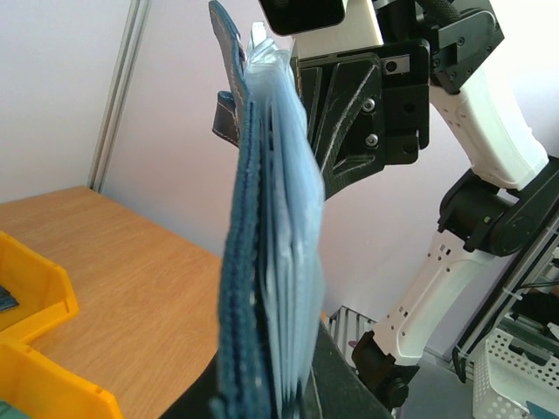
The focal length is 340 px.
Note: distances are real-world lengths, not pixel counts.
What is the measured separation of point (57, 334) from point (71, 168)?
1.604ft

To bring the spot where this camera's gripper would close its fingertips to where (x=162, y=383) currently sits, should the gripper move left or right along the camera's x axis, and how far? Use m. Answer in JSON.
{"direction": "left", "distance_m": 0.160}

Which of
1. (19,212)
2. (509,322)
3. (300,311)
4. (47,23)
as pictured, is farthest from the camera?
(509,322)

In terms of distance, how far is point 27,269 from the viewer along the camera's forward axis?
48.9 cm

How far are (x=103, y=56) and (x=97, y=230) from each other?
1.283ft

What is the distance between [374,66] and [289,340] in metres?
0.154

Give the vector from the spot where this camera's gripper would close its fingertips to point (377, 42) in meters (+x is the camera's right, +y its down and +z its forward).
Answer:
(0.058, -0.129, 0.101)

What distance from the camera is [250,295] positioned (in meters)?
0.064

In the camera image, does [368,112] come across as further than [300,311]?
Yes

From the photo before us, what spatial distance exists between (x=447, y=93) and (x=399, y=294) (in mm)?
618

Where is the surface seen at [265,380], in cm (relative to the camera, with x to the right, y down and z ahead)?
(-0.2, 3.1, 6.1)

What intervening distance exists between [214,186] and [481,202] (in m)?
0.594

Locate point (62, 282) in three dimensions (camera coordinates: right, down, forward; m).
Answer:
(-0.300, 0.106, 0.474)

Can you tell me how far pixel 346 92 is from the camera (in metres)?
0.171

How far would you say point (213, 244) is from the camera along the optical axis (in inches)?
34.64

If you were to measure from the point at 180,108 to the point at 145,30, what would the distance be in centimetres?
19.2

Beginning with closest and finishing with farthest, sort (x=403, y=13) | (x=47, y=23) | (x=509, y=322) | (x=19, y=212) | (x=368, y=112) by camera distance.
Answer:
1. (x=368, y=112)
2. (x=403, y=13)
3. (x=47, y=23)
4. (x=19, y=212)
5. (x=509, y=322)

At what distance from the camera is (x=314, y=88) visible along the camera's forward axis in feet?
0.601

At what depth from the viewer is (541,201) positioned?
384mm

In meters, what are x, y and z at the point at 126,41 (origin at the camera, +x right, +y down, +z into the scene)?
(-0.351, -0.386, 0.790)

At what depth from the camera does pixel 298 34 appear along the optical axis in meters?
0.200

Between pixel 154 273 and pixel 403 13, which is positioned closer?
pixel 403 13

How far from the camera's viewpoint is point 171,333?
1.834ft

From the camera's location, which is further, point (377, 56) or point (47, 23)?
point (47, 23)

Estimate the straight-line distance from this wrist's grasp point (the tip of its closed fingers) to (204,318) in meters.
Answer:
0.571

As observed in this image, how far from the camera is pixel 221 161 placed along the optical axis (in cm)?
82.8

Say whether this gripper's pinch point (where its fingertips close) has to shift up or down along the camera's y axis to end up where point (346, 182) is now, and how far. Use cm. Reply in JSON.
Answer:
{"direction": "up", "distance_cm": 4.6}
